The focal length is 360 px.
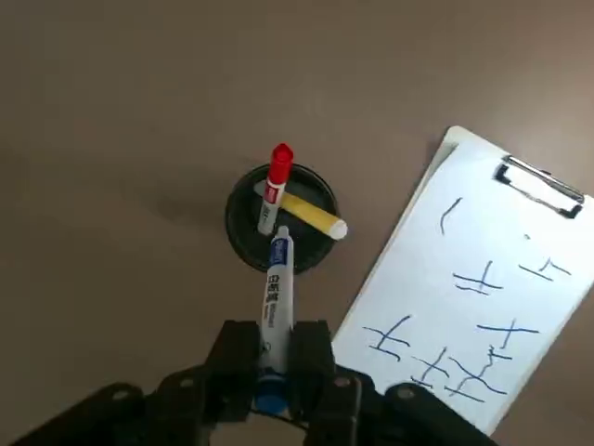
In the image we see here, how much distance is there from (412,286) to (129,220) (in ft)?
1.017

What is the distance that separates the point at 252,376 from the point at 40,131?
0.384 meters

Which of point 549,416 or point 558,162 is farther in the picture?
point 549,416

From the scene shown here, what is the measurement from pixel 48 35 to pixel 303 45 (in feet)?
0.811

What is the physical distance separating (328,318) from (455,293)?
5.52 inches

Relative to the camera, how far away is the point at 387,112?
35.7 centimetres

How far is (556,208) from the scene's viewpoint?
367 mm

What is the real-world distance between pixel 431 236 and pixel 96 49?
1.260 ft

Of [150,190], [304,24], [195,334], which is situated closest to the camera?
[304,24]

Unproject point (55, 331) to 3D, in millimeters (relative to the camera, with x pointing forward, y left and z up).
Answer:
(402, 276, -118)

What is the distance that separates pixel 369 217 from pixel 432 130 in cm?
10.8

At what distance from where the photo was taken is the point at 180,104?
35.7 centimetres

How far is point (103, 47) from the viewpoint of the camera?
348 millimetres

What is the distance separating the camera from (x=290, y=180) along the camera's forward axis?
297mm

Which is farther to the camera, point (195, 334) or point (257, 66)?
point (195, 334)

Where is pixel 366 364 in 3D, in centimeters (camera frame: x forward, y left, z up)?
(40.2, -7.4, -15.5)

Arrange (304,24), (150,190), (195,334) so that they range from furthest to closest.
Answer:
(195,334) → (150,190) → (304,24)

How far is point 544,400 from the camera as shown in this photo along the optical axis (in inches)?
16.10

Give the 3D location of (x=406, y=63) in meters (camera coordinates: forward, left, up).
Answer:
(0.348, -0.104, 0.159)

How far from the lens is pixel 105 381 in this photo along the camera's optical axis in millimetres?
413

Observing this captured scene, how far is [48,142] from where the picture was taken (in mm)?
365

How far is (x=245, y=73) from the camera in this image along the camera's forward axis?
35.1 centimetres

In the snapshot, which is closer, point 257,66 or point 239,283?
point 257,66
